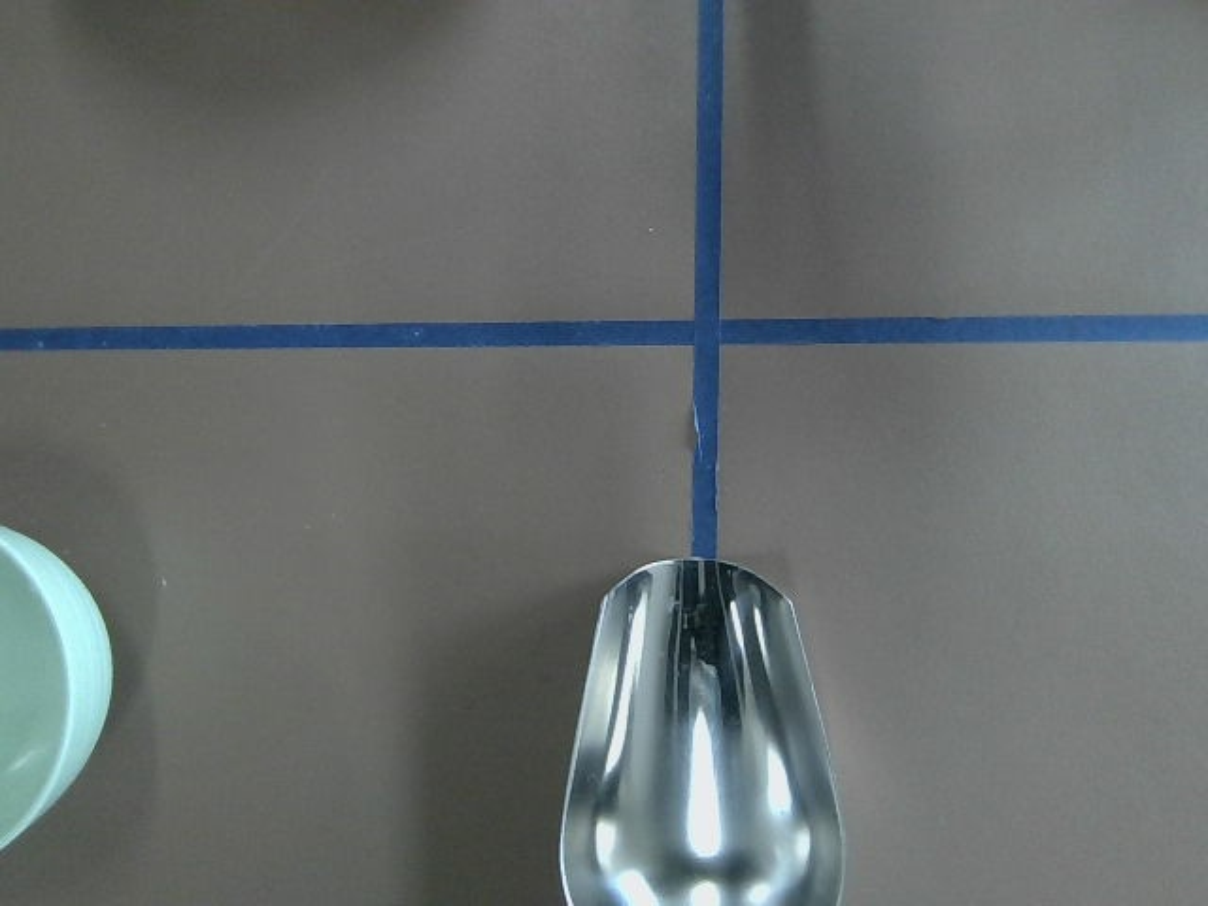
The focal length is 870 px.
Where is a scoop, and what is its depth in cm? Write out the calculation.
Pixel: (703, 803)
Endpoints: (578, 732), (823, 732)
Apparent span = 823 − 578 = 245 px
True span ≈ 9.0 cm
Depth = focal length × true span ÷ apparent span = 870 × 9.0 ÷ 245 = 32.0 cm
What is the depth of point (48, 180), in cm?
38.3
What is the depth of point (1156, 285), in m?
0.328
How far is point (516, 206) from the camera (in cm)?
35.8
